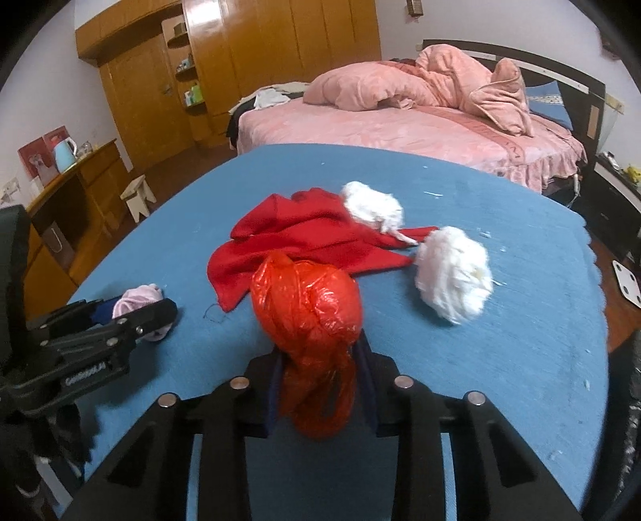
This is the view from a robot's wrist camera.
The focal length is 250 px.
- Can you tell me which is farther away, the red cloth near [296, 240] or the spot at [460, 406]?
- The red cloth near [296, 240].
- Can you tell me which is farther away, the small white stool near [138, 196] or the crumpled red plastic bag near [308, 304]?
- The small white stool.
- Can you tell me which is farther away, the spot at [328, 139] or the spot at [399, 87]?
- The spot at [399, 87].
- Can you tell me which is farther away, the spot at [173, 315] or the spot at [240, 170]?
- The spot at [240, 170].
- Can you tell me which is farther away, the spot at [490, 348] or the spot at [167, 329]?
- The spot at [167, 329].
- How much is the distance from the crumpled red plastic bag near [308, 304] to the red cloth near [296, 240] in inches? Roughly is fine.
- About 2 in.
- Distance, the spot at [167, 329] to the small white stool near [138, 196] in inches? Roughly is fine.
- About 72 in.
